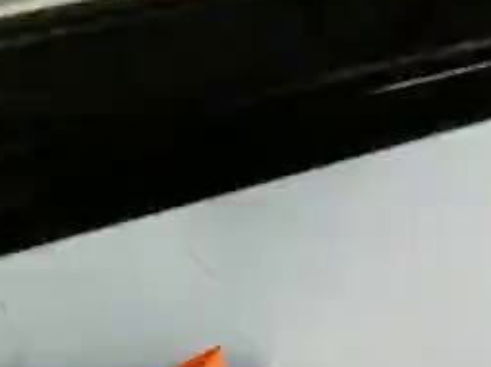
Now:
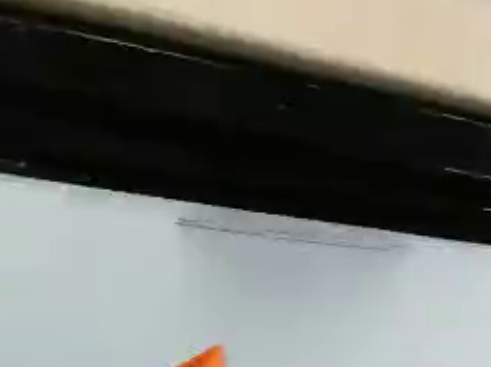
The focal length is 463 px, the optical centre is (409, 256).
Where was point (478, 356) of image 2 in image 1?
[471, 199]
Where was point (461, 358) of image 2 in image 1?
[453, 201]
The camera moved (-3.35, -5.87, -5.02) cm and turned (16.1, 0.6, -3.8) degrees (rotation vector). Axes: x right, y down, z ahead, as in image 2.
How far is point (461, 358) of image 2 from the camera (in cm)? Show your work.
Same point in image 1: (453, 201)
Lens distortion: small
Corrected for the turn = (453, 201) rotated by (-16.1, -0.6, 3.8) degrees = (448, 335)
Shift in y = 335 - 358 = -23 px
Pixels from centre = 335 - 256 = 79 px
Depth = (focal length * move down - pixels from centre * move ahead) / shift = (463 * (-5.87) - 79 * (-5.02)) / (-23) = (-2717.81 - (-396.58)) / (-23) = -2321.23 / (-23) = 100.9 cm
